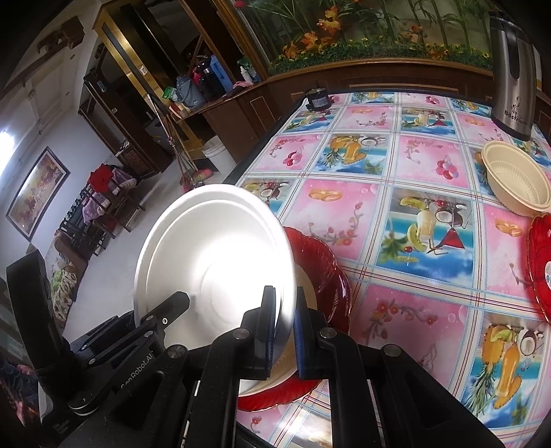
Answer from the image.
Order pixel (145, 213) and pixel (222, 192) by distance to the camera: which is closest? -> Pixel (222, 192) is closer.
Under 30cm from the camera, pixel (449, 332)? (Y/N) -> Y
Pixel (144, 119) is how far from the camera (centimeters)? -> It's roughly 338.5cm from the lens.
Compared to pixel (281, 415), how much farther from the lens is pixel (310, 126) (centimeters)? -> Pixel (310, 126) sits 30.1cm further back.
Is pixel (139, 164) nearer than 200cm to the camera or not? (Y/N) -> N
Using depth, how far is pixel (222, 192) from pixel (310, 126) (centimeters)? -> approx 41.3cm
